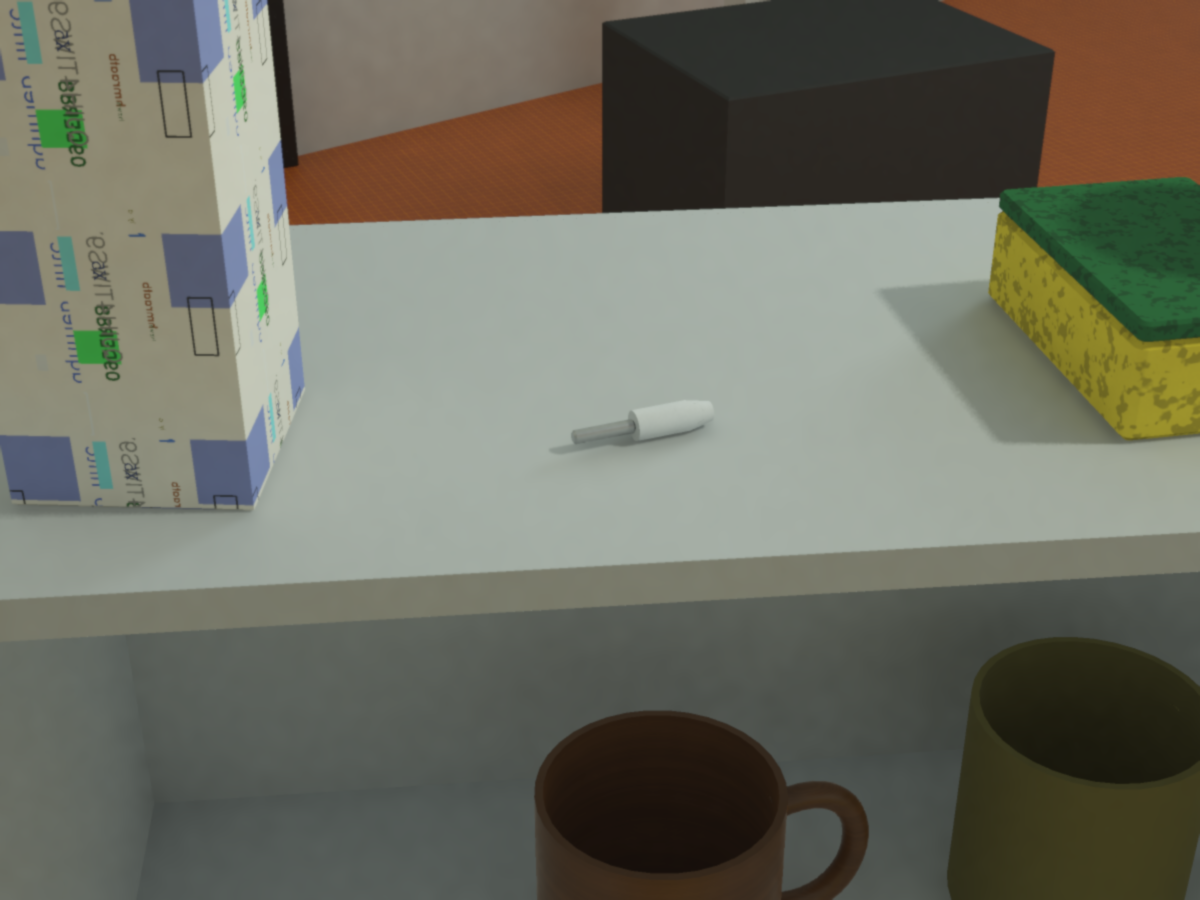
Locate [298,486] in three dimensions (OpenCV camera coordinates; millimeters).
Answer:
(-80, 10, 450)

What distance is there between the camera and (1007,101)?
3.059m

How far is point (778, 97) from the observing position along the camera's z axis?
9.361ft

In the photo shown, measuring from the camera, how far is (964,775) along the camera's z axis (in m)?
0.650

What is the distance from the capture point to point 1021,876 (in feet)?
2.061

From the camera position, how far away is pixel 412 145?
4100mm

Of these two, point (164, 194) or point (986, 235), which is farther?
point (986, 235)

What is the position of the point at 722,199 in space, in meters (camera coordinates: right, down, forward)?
(0.209, -0.427, 2.910)

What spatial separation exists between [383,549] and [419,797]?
0.328 m

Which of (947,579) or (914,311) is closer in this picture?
(947,579)

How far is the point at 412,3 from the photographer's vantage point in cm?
406.7

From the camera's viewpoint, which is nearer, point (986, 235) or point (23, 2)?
point (23, 2)

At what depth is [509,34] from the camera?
4.276m

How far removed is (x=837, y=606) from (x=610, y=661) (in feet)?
0.319

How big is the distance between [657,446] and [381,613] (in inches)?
3.75

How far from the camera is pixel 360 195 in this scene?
150.26 inches

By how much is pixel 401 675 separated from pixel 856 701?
0.195 metres

